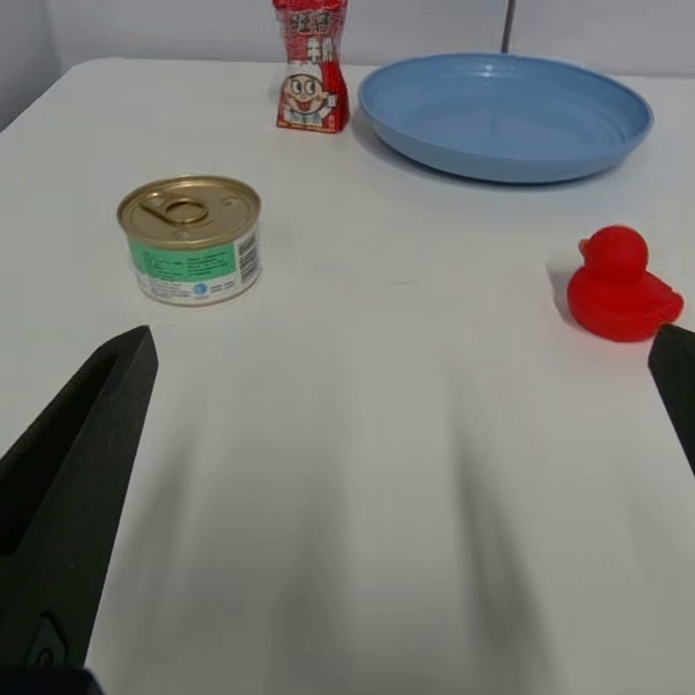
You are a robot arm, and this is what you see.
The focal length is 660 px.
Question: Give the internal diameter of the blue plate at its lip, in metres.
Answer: 0.186

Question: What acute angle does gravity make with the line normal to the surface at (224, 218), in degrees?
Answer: 4

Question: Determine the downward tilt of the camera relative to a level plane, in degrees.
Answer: 39

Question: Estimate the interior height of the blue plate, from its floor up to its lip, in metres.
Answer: 0.023

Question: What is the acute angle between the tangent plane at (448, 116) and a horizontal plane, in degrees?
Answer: 4

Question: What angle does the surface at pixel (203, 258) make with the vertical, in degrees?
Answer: 3

